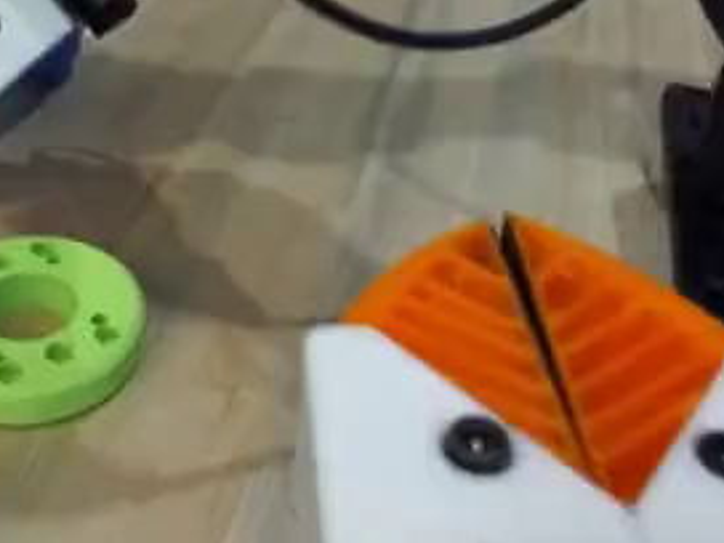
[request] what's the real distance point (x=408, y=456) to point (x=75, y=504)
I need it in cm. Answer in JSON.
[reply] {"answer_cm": 23.5}
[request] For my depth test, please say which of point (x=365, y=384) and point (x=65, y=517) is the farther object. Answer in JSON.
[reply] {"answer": "point (x=65, y=517)"}
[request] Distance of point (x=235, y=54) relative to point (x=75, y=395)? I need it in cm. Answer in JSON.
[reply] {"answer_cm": 28.9}
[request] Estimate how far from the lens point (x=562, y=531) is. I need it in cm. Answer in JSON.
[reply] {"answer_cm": 11.1}
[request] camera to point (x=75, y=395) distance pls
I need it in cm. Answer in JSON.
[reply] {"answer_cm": 34.0}
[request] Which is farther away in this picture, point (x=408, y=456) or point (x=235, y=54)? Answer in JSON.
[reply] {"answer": "point (x=235, y=54)"}
